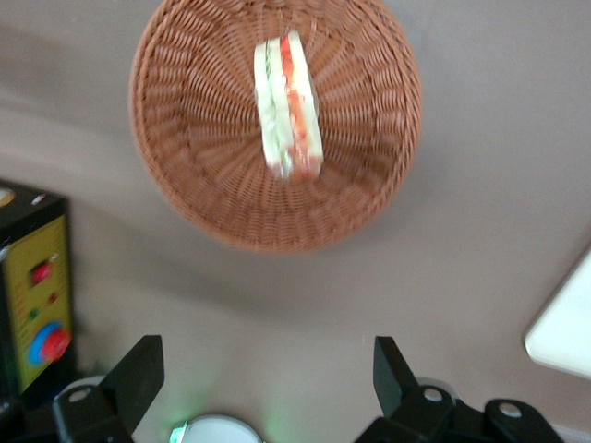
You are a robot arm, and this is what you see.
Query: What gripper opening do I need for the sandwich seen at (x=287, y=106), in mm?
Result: 53
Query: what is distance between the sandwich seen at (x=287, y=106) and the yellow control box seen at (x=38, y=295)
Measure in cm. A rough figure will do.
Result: 41
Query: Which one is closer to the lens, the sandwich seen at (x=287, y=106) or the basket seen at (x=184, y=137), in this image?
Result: sandwich
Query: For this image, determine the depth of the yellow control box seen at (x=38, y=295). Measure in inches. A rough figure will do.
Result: 18
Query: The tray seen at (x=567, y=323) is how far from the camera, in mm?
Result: 479
